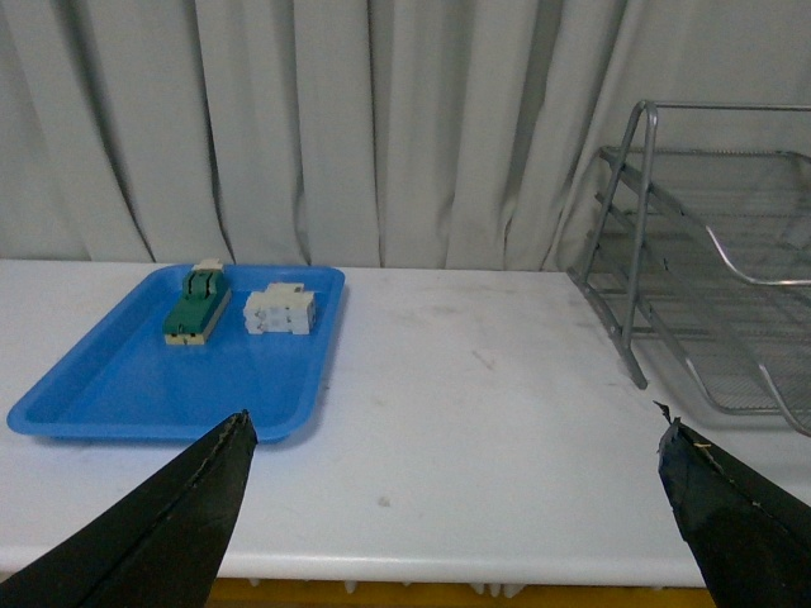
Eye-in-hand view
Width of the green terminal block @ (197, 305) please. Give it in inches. Approximately 2.1 in.
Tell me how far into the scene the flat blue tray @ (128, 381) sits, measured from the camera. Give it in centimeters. It's roughly 52.2 cm from the lens.
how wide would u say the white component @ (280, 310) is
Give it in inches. roughly 3.2 in
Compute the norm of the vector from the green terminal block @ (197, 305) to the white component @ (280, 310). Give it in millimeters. Straight line: 106 mm.
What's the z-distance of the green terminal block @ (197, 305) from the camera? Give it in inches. 23.6 in or so.
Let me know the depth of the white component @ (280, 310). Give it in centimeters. The white component @ (280, 310) sits about 58.2 cm away.
